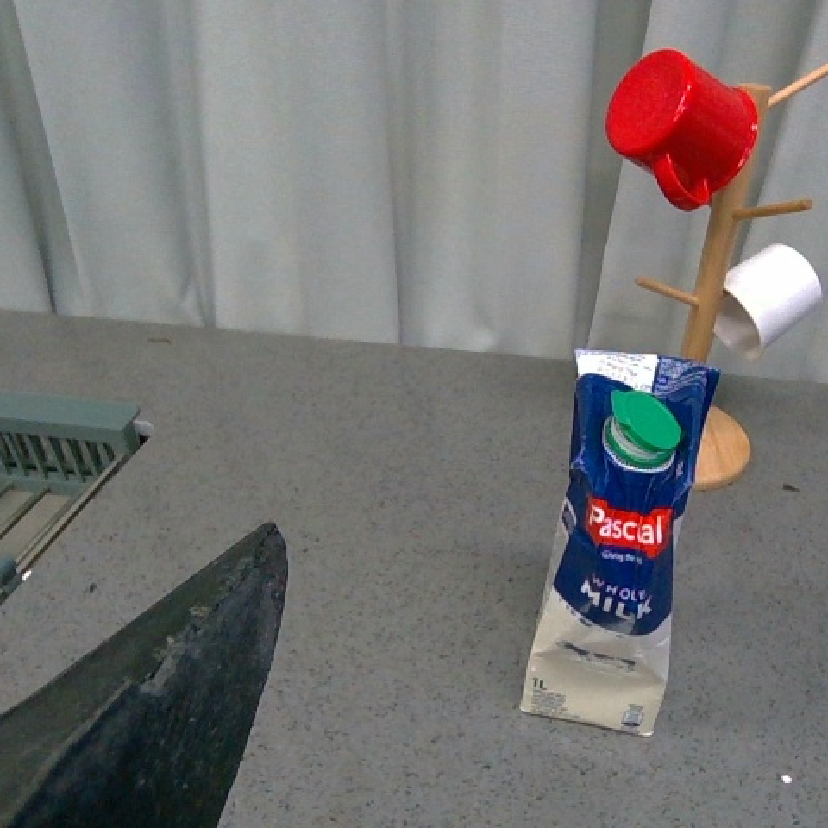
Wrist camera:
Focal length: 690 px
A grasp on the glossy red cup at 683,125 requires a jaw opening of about 3.6 inches.
